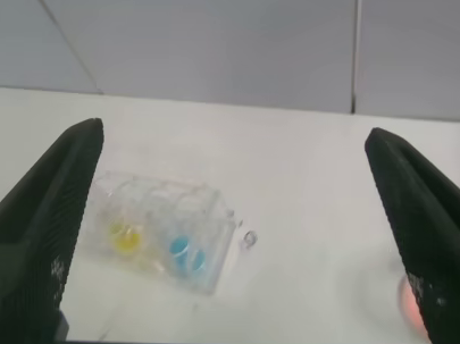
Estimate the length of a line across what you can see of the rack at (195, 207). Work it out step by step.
Actual size ≈ 11.7 cm
Opposite edges: (142, 270), (174, 180)
Size in pixels = √((174 − 142)² + (270 − 180)²) = 96 px
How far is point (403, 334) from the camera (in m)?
0.309
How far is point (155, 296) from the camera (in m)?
0.386
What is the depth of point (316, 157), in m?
0.436
